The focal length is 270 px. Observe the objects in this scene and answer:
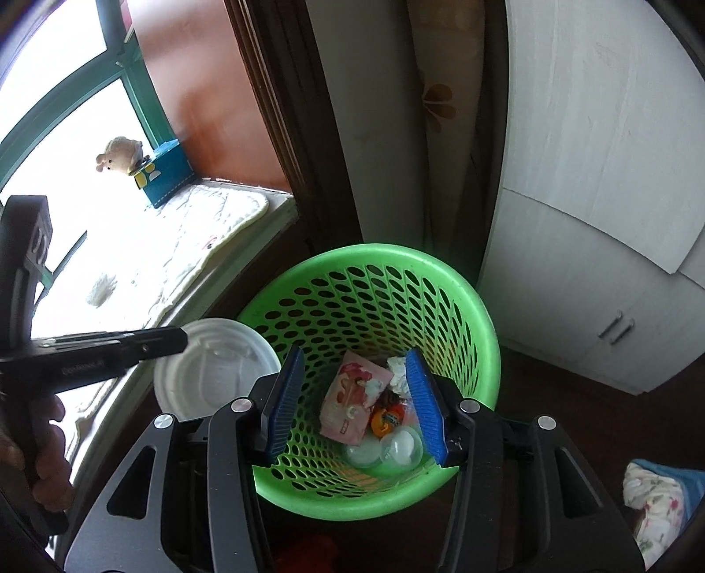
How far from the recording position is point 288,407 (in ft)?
0.278

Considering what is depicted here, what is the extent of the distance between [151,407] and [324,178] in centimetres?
35.2

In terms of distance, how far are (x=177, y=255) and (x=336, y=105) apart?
0.273 m

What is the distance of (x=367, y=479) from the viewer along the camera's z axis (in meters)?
0.292

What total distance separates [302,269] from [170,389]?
0.662 feet

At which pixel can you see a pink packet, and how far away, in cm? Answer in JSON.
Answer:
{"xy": [352, 401], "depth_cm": 35.9}

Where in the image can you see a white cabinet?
(594, 220)

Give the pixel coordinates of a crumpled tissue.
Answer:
(398, 375)

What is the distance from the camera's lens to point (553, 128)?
23.8 centimetres

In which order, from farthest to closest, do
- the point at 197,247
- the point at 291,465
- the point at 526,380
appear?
the point at 526,380
the point at 197,247
the point at 291,465

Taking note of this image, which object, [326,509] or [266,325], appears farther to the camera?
[266,325]

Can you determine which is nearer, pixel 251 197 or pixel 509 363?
pixel 251 197

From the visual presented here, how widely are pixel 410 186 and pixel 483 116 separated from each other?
234 millimetres

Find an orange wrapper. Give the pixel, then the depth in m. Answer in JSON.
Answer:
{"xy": [383, 418], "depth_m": 0.357}

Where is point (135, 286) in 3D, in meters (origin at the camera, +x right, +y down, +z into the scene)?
(-0.291, 0.002, 0.273)

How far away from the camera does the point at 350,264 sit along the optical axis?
1.031 ft

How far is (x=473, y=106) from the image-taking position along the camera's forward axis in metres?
0.374

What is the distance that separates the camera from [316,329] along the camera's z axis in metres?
0.361

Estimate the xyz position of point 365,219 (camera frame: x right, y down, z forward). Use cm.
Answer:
(1.8, -11.0, 44.8)

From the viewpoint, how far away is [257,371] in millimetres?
184

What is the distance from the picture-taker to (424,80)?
36.8cm

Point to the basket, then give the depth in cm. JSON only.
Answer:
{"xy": [480, 308], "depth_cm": 20.5}
